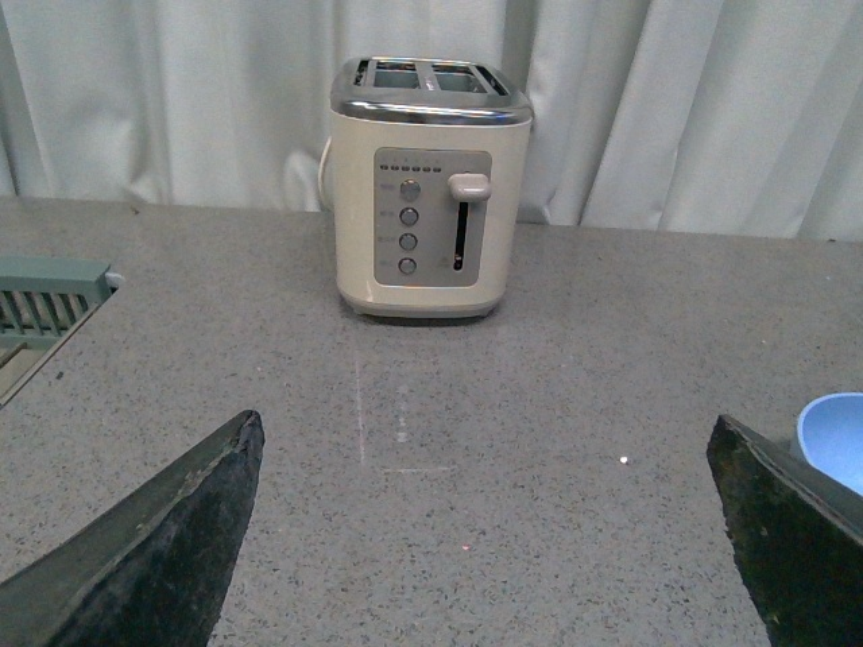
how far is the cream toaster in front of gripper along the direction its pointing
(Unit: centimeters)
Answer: 32.5 cm
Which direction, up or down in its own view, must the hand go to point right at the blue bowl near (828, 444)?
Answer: down
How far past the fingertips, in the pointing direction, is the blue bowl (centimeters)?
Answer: 18.7 cm
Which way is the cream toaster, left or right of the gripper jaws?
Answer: left
